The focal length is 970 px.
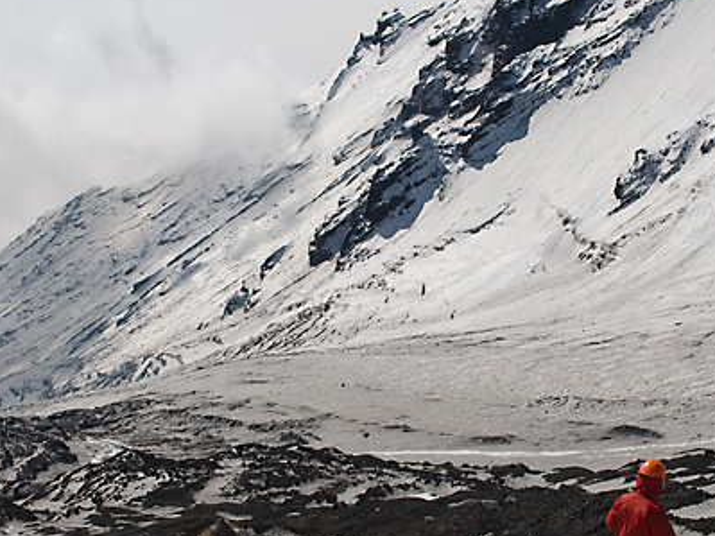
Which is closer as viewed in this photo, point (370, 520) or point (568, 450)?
point (370, 520)

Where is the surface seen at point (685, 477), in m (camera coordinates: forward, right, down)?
(48.08, 16.38, 10.48)

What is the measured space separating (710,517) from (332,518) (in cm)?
1742

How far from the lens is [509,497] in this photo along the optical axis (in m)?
44.3

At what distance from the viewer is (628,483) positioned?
48.6 meters

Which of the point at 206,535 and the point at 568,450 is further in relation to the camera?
the point at 568,450

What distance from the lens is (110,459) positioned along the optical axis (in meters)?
71.7

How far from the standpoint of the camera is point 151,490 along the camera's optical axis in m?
62.3

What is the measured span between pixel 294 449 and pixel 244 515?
2881 cm

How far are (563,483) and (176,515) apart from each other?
21364mm

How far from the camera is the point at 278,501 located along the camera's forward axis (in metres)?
55.0

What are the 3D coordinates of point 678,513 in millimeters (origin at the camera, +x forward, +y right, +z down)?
(31728, 10565, 8089)

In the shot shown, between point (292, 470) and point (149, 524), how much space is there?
55.3 feet

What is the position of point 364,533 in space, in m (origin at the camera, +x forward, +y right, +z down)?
(37.46, 0.30, 10.18)

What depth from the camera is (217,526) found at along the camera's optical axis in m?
34.6

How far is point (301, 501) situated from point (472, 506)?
17.2m

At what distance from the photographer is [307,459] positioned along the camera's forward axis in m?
69.7

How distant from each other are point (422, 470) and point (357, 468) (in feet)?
14.7

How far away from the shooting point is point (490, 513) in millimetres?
35100

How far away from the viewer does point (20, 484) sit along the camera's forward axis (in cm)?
7344
